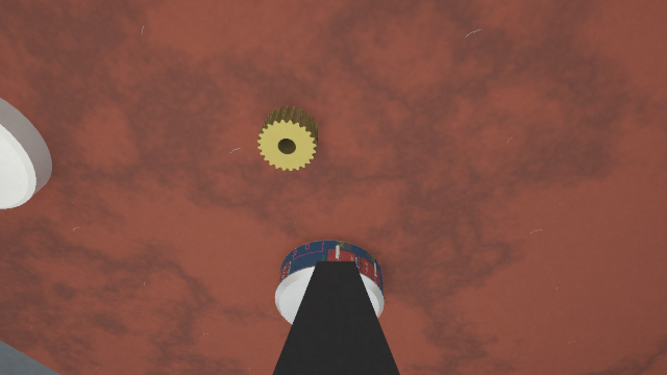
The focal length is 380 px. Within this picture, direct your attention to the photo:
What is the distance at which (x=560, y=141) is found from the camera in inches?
9.50

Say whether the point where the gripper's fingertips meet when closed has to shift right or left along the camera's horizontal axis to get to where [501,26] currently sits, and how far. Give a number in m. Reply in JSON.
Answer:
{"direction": "right", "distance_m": 0.088}

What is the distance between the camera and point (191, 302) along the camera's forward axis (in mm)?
358

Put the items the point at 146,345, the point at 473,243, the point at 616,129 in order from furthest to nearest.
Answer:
the point at 146,345, the point at 473,243, the point at 616,129

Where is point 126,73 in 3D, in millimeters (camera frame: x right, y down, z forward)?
(-123, -68, 228)

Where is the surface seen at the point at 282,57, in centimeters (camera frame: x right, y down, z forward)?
(-2.9, -7.4, 21.8)

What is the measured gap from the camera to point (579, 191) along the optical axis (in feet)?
0.86

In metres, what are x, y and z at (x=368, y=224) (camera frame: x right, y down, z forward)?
(0.026, 0.028, 0.290)

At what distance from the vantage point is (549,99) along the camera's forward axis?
22.6cm

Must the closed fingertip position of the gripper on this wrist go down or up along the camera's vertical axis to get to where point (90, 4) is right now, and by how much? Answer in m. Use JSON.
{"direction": "up", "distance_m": 0.125}

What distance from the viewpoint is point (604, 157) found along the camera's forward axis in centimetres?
24.7

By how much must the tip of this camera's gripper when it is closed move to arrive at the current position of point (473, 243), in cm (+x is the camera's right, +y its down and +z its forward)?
(10.7, 1.6, 17.2)

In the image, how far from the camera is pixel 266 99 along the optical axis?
0.23 m

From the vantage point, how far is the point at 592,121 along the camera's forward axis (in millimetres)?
233

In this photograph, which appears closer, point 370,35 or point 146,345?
point 370,35

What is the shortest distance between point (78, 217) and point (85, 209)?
0.036 feet

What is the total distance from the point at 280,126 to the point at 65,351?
39.3 cm

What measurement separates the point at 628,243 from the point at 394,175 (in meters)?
0.19

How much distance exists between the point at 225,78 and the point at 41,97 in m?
0.12

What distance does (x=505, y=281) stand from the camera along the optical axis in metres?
0.32

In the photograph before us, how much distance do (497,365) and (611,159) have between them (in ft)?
0.83

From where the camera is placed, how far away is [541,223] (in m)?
0.28

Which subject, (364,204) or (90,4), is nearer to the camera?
(90,4)

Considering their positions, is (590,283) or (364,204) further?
(590,283)

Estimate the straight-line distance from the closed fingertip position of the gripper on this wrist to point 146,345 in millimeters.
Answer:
370

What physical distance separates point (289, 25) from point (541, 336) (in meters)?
0.35

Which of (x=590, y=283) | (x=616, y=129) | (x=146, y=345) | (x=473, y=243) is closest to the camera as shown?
(x=616, y=129)
